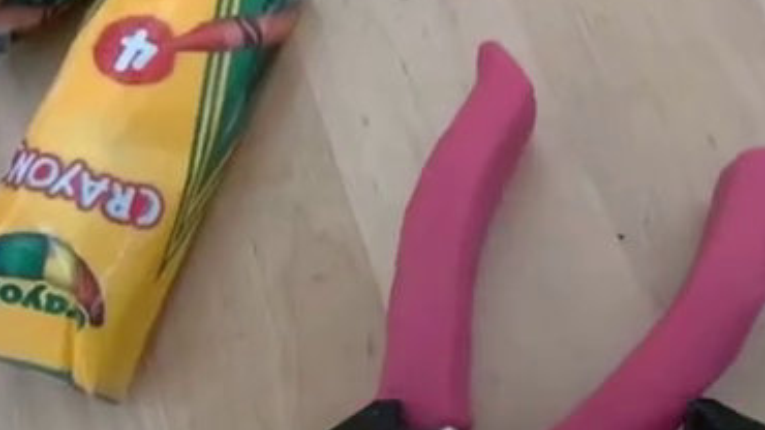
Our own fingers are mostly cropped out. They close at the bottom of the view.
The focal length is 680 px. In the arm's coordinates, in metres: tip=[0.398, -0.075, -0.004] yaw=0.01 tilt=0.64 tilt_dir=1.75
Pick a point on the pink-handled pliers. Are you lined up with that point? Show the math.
Pink-handled pliers: pixel (654, 391)
Spot straight below the gripper: (541, 427)
Gap right in the picture: about 0.016 m
Gap up in the picture: about 0.003 m
Picture right, in the arm's axes = (cos(yaw), sin(yaw)) = (cos(0.01), sin(0.01)) = (1.000, 0.010)
Picture up, in the arm's axes = (-sin(yaw), cos(yaw)) = (-0.010, 1.000)
Move = gap right * picture right + gap up * picture up = 0.016 * (1.000, 0.010) + 0.003 * (-0.010, 1.000) = (0.016, 0.003) m
Target = tip + move = (0.398, -0.075) + (0.016, 0.003) = (0.414, -0.072) m
Length of the move = sqrt(0.016^2 + 0.003^2) = 0.016 m
Lined up (within 0.02 m)? 0.016 < 0.02, so yes
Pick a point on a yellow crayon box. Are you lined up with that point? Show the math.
Yellow crayon box: pixel (110, 182)
Spot straight below the gripper: (541, 427)
Gap right in the picture: about -0.069 m
Gap up in the picture: about 0.039 m
Picture right, in the arm's axes = (cos(yaw), sin(yaw)) = (cos(0.01), sin(0.01)) = (1.000, 0.010)
Picture up, in the arm's axes = (-sin(yaw), cos(yaw)) = (-0.010, 1.000)
Move = gap right * picture right + gap up * picture up = -0.069 * (1.000, 0.010) + 0.039 * (-0.010, 1.000) = (-0.069, 0.038) m
Target = tip + move = (0.398, -0.075) + (-0.069, 0.038) = (0.329, -0.037) m
Length of the move = sqrt((-0.069)^2 + 0.038^2) = 0.079 m
Lined up (within 0.02 m)? 0.079 >= 0.02, so no
